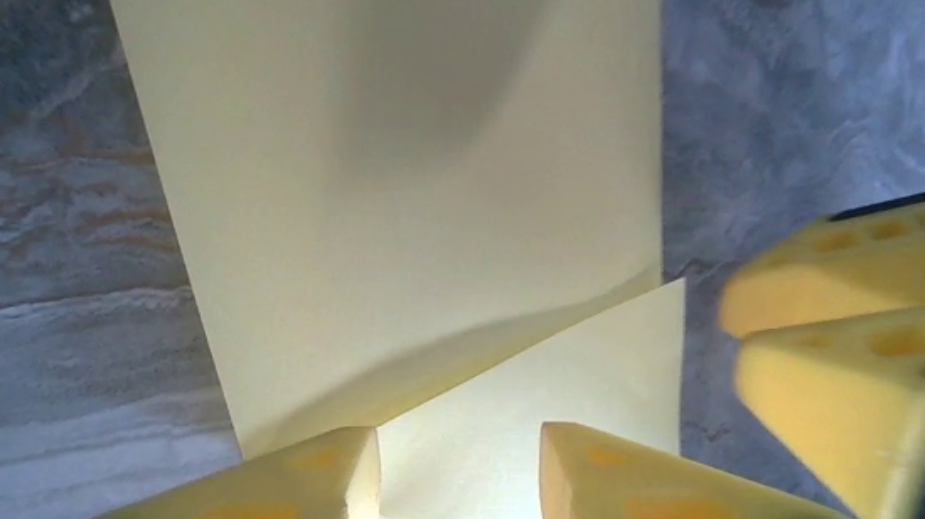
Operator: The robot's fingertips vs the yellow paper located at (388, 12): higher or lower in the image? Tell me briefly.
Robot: In the image, the robot's fingertips appear lower than the yellow paper located at (388, 12).
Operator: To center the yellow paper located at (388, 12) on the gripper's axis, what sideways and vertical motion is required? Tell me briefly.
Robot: Move 11 millimeters left and 55 millimeters up.
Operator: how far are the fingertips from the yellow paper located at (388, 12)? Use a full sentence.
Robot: The Euclidean distance from the gripper fingertips to the yellow paper located at (388, 12) is 70 millimeters.
